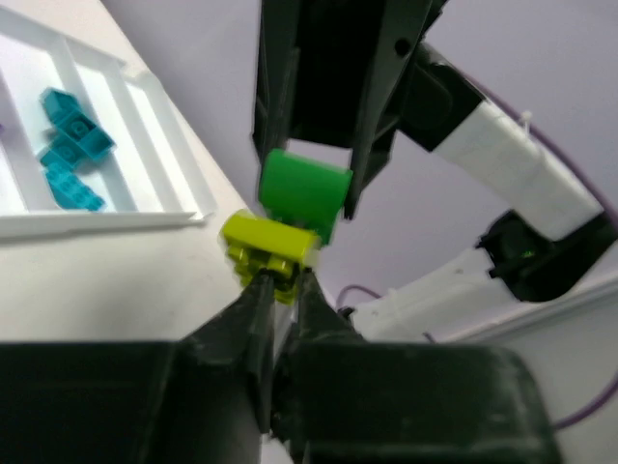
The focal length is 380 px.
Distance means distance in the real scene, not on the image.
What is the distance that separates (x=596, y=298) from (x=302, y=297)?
2.611ft

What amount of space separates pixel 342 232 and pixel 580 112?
18.08 inches

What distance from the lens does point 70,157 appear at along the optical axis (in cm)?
40.8

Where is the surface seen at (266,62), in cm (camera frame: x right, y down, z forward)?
(-1.5, -7.7, 16.8)

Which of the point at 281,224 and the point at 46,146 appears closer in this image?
the point at 281,224

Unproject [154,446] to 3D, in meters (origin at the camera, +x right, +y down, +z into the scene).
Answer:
(-0.015, 0.022, 0.039)

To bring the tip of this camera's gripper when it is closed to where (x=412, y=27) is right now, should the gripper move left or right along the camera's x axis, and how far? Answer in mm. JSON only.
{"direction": "right", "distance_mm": 54}

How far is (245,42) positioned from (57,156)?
0.436 m

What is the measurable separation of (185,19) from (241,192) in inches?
13.36

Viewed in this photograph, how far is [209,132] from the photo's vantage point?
0.770 meters

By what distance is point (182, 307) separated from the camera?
47.6 centimetres

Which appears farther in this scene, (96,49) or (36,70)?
(96,49)

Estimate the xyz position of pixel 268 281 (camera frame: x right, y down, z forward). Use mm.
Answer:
(-11, 15, 127)

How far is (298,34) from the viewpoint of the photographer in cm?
18.1

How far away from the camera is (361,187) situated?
0.536ft

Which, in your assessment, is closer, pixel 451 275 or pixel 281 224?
pixel 281 224

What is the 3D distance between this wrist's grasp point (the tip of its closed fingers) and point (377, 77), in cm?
9.5

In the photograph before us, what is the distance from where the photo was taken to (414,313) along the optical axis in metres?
0.464

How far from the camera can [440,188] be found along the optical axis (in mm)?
720

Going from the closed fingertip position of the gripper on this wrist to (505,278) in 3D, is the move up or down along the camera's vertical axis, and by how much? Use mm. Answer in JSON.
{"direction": "down", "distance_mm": 30}

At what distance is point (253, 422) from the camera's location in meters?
0.086

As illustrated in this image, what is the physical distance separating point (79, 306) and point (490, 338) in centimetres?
72.0

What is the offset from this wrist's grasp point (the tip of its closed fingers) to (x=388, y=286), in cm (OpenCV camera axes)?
(19.2, 9.3, 66.7)

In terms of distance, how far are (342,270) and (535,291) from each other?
1.498 feet

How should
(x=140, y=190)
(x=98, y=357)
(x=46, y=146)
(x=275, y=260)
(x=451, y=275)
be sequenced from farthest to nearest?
(x=140, y=190) > (x=451, y=275) > (x=46, y=146) > (x=275, y=260) > (x=98, y=357)

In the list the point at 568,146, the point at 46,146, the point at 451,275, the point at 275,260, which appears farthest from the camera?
the point at 568,146

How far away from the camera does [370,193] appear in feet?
2.475
